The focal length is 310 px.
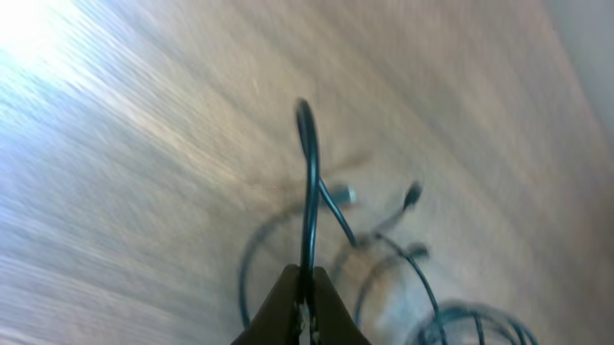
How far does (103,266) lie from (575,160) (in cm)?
55.7

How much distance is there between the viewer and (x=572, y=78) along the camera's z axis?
16.21 inches

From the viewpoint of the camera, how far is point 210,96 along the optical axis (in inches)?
7.80

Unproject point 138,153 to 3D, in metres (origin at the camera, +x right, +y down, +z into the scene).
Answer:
(-0.099, -0.012, 0.181)

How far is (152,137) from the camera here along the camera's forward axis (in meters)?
0.184

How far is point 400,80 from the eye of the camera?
0.271 metres

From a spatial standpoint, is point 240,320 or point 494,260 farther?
point 494,260

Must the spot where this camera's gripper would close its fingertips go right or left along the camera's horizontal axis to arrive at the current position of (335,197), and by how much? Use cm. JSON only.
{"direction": "right", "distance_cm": 2.3}

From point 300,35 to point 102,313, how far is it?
219 mm

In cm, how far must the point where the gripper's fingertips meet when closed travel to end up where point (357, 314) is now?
19.8

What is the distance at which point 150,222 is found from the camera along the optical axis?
0.612 feet

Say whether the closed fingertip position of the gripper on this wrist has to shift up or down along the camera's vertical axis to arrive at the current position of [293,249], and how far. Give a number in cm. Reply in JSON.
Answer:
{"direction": "down", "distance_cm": 2.3}

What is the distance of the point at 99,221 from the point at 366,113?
20.0 cm

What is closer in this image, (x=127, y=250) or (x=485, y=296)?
(x=127, y=250)

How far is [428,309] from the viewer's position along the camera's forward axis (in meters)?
0.308

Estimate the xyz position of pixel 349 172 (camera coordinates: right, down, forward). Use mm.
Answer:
(34, 0, 252)

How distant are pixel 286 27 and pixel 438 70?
0.157 m

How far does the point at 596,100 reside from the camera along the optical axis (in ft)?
1.444

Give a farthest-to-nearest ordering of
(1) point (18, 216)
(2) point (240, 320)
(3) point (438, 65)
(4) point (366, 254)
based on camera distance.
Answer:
(3) point (438, 65) → (4) point (366, 254) → (2) point (240, 320) → (1) point (18, 216)

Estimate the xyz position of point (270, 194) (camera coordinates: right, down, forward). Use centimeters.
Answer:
(-2.7, 1.5, 22.2)

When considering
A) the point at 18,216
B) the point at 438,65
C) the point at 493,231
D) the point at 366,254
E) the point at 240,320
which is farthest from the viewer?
the point at 493,231

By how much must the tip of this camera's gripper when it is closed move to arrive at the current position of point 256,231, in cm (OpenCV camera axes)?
(-3.5, 0.7, 12.4)

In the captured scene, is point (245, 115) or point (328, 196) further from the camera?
point (328, 196)

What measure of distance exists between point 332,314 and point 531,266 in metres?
0.443

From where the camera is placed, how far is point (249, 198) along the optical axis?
0.215 m

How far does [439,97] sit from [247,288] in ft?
0.791

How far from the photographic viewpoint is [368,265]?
269 millimetres
